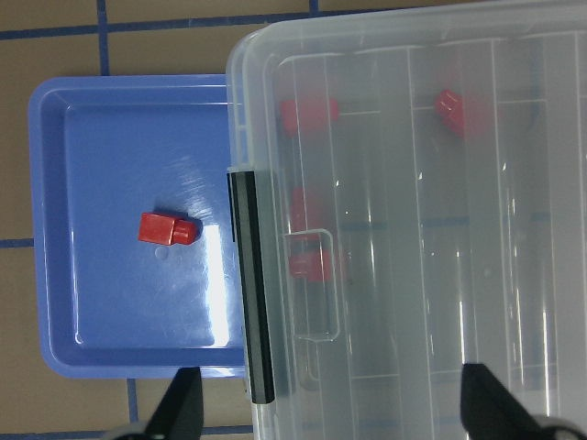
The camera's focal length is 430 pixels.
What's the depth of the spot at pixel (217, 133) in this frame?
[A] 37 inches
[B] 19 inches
B
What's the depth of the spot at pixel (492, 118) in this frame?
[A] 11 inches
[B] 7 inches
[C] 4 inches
A
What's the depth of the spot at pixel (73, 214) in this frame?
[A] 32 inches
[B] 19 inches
B
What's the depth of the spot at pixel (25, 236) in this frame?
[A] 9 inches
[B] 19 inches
B
